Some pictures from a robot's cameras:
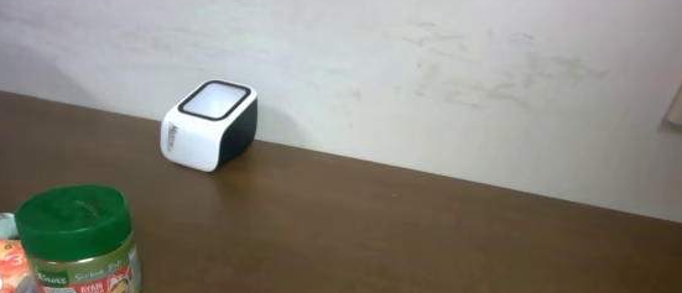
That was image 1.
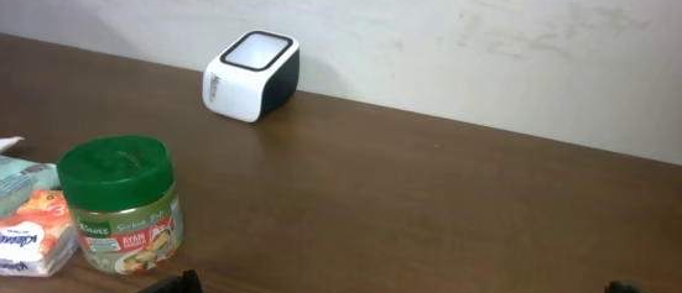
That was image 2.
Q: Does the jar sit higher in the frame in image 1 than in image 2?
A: no
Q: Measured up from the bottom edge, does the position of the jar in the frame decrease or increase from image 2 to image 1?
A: decrease
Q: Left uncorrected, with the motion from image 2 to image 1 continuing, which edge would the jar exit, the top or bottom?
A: bottom
